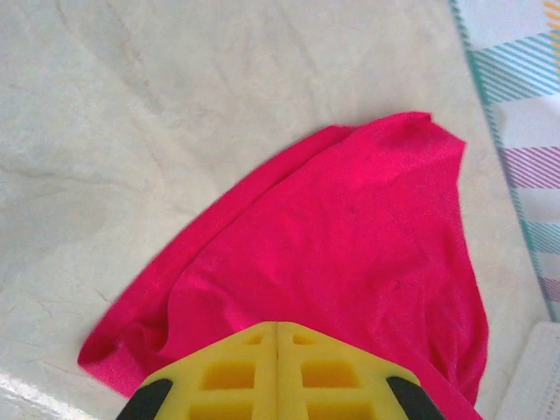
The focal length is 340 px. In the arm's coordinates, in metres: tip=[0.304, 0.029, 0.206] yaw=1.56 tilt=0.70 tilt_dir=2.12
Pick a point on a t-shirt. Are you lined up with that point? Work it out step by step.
T-shirt: pixel (350, 237)
Where the gripper would land if lowered straight down: (124, 239)
Gap right in the image ≈ 0.218 m
Gap up in the image ≈ -0.022 m
Image right, in the arm's axes = (cos(yaw), sin(yaw)) = (cos(1.56), sin(1.56)) = (0.011, 1.000)
Image up, in the arm's axes = (-sin(yaw), cos(yaw)) = (-1.000, 0.011)
Move = gap right × image right + gap up × image up = 0.218 × (0.011, 1.000) + (-0.022) × (-1.000, 0.011) = (0.024, 0.218) m
New position = tip + move = (0.304, 0.029) + (0.024, 0.218) = (0.328, 0.247) m
Distance to move = √(0.024² + 0.218²) = 0.219 m
Lined up (within 0.02 m)? 0.219 ≥ 0.02, so no
